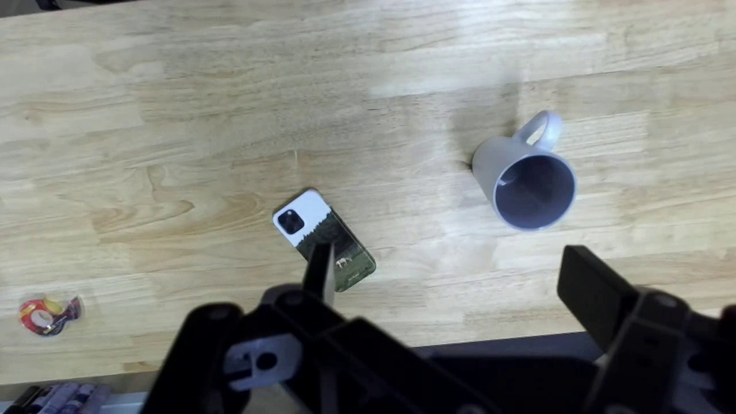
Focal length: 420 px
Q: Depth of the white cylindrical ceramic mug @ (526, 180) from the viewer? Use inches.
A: 20.8
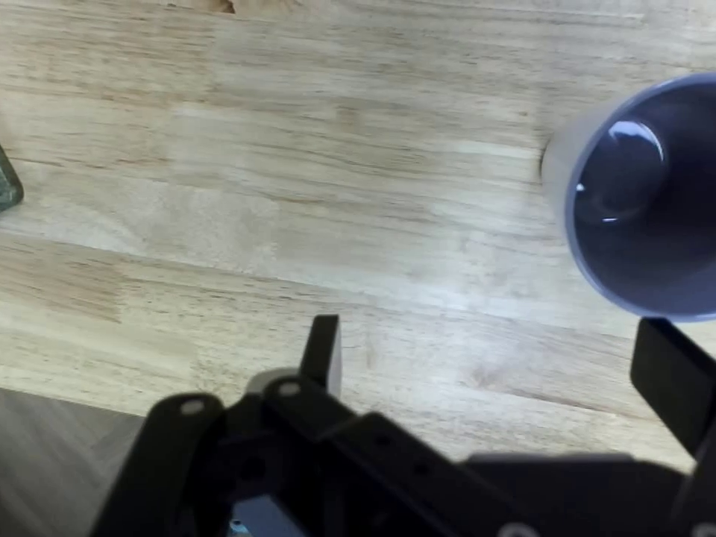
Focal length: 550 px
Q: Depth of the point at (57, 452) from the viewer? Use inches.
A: 55.2
